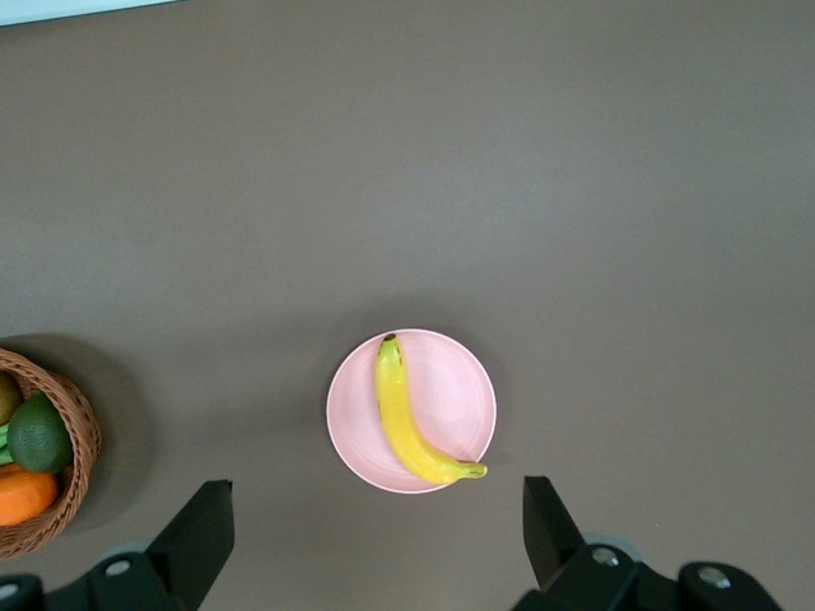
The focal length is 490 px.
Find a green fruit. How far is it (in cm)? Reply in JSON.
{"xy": [41, 446], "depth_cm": 52.1}
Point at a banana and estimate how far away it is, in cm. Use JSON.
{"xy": [425, 461], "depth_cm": 56.2}
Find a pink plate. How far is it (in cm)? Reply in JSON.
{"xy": [451, 388], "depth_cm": 58.6}
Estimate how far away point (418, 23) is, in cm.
55.4
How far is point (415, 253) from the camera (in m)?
0.578
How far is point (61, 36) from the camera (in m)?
0.554
